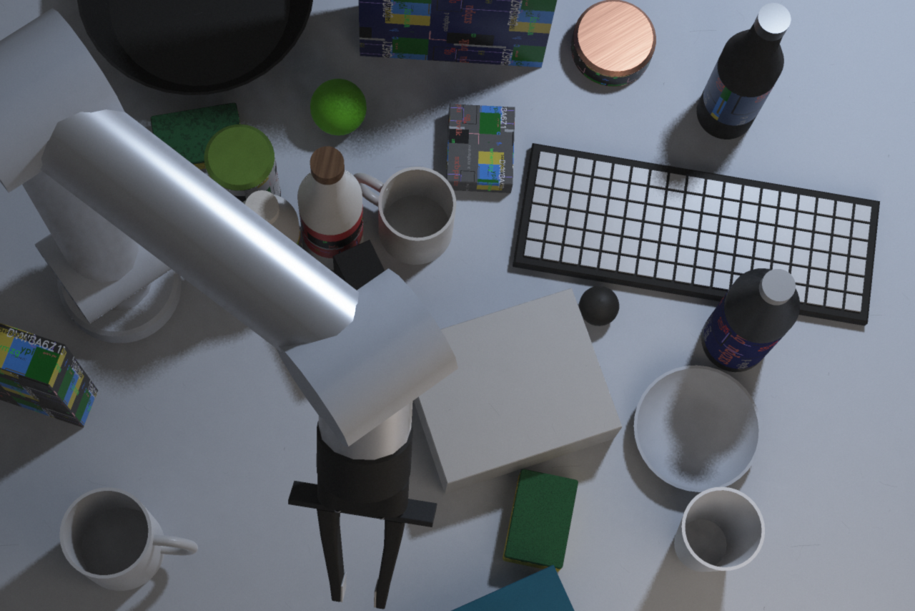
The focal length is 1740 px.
1. What's the depth of the mug at pixel (116,539) in this frame? Round it.
The photo places the mug at pixel (116,539) at a depth of 1.7 m.
2. Tell me how far into the scene the box at pixel (480,148) sits, measured from the camera. Round it.
Looking through the camera, the box at pixel (480,148) is about 1.7 m away.
3. If I'm looking through this camera, how far away is the bottle at pixel (750,319)? Round it.
Along the camera's viewing axis, the bottle at pixel (750,319) is 1.6 m out.
4. How far is the spot at pixel (130,477) from where the picture was taken? Round it.
The distance from the camera to the spot at pixel (130,477) is 1.7 m.
5. Need depth of the sponge at pixel (540,520) from the camera. Round it.
The sponge at pixel (540,520) lies at roughly 1.6 m from the camera.
6. camera to the spot at pixel (207,70) distance pls
Round it.
The photo places the spot at pixel (207,70) at a depth of 1.8 m.
